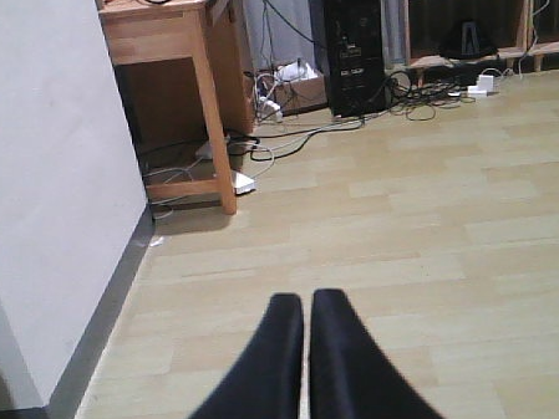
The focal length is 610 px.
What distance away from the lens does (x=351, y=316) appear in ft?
0.345

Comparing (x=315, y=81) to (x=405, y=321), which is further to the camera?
(x=315, y=81)

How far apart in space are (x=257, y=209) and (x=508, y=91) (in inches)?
48.42

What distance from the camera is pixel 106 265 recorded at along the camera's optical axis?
5.535 feet

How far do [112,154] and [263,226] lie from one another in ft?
1.758

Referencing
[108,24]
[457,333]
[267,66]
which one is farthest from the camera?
[267,66]

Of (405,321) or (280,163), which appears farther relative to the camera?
(280,163)

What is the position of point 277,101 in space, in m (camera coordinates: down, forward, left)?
(-0.519, 2.947, 0.013)

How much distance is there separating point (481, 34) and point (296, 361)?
284.0 cm

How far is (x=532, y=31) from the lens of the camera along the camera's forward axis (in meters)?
2.620

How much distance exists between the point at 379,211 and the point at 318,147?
2.118 feet

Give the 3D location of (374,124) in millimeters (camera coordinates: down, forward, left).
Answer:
(-378, 2732, -421)

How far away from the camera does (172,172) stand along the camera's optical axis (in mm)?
2530

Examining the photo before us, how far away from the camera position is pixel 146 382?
1.477m

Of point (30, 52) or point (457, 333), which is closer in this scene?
point (30, 52)

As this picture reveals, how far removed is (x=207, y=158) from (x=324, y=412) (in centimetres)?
253.6

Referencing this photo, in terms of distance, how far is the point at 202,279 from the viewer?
1828mm

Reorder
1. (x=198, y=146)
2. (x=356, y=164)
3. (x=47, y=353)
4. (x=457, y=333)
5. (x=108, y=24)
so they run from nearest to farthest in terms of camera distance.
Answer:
(x=47, y=353)
(x=457, y=333)
(x=108, y=24)
(x=356, y=164)
(x=198, y=146)

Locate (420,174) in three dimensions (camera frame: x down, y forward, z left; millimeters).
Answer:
(-127, 2239, -513)

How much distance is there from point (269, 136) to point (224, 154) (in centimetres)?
73.5

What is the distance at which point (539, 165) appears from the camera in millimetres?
1947

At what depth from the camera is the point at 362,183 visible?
7.338 ft

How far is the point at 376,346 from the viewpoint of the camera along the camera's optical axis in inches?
3.75
